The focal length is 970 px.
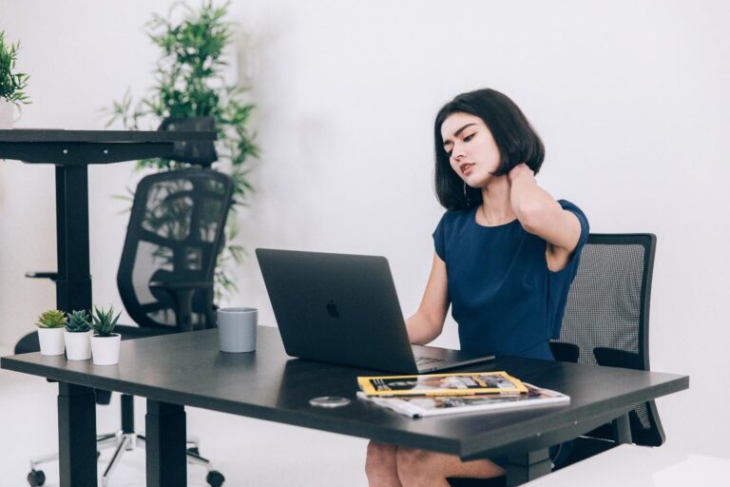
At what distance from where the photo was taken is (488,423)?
4.36 feet

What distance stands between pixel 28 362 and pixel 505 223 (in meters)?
1.08

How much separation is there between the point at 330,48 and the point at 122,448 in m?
2.06

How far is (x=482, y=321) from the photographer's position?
86.2 inches

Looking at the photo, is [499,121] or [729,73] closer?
[499,121]

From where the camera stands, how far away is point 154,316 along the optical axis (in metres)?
3.58

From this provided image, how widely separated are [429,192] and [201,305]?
1.14m

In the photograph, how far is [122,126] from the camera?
535 cm

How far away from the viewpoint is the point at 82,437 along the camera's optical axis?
196 cm

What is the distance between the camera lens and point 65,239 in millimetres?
2953

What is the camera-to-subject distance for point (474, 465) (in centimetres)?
174

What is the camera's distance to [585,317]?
7.58ft

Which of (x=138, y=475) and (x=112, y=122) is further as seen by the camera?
(x=112, y=122)

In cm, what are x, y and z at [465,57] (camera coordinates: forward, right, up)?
(391, 40, 75)

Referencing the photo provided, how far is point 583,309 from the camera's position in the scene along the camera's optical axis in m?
2.32

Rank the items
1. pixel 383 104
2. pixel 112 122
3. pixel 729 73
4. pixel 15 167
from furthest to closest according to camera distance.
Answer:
pixel 15 167 → pixel 112 122 → pixel 383 104 → pixel 729 73

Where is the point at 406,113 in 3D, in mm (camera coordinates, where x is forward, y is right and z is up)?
(4137, 176, 553)

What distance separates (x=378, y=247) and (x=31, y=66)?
2902 mm

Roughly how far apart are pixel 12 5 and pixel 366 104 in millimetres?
2926

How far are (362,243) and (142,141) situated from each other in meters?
1.54

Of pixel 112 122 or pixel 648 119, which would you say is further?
pixel 112 122

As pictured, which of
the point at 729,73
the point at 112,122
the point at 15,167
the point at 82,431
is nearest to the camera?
the point at 82,431

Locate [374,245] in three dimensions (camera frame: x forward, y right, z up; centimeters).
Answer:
(429, 4, -1)
